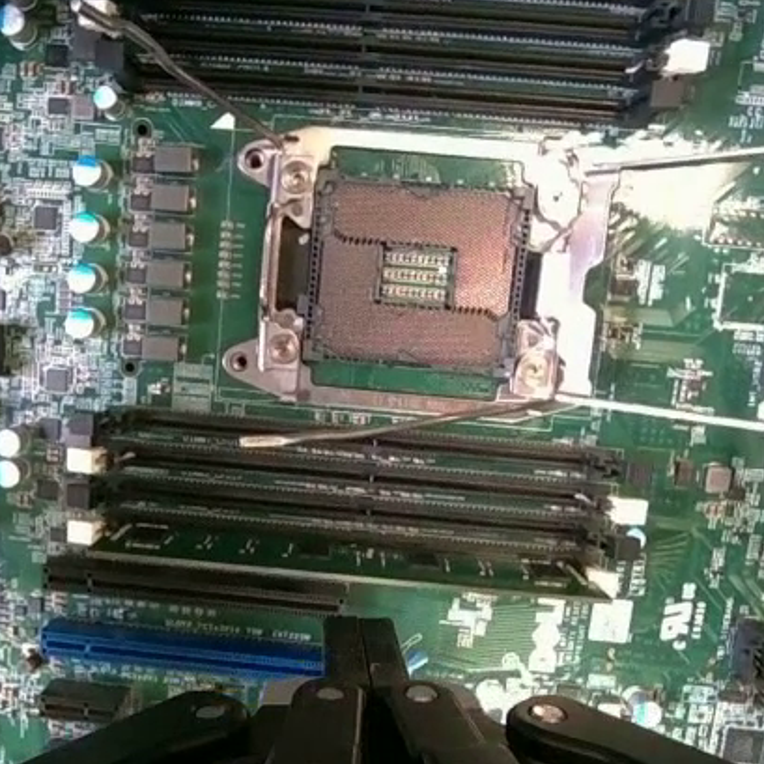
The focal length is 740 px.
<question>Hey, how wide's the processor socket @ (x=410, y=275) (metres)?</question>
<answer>Around 0.058 m, I'd say.</answer>
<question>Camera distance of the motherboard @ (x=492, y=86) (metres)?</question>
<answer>Around 0.196 m.</answer>
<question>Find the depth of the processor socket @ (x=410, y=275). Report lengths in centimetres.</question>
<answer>Looks like 20.4 cm.</answer>
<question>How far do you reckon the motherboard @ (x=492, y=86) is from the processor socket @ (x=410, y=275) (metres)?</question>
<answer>0.054 m</answer>
